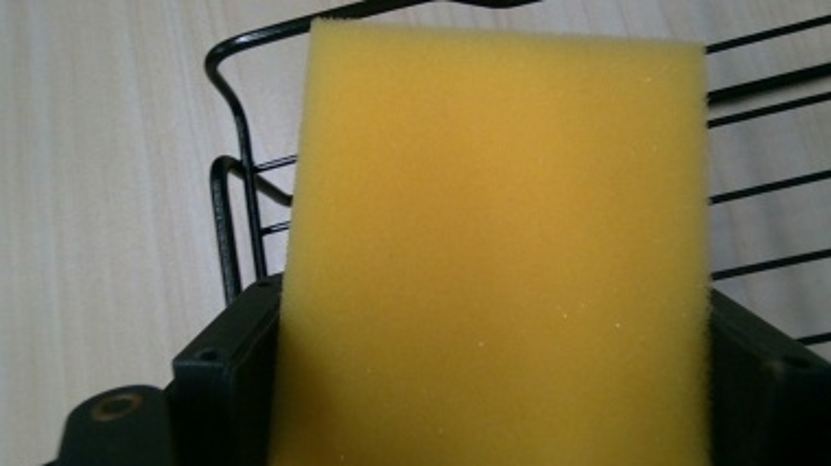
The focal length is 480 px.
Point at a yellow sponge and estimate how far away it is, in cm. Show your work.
Pixel: (490, 375)
Edges: (287, 273), (707, 273)
Apparent size = 707 − 287 = 420 px
Real size ≈ 6.1 cm
Distance = focal length × real size ÷ apparent size = 480 × 6.1 ÷ 420 = 7.0 cm
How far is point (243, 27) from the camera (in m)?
0.171
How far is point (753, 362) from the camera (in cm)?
6.2
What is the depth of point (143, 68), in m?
0.175
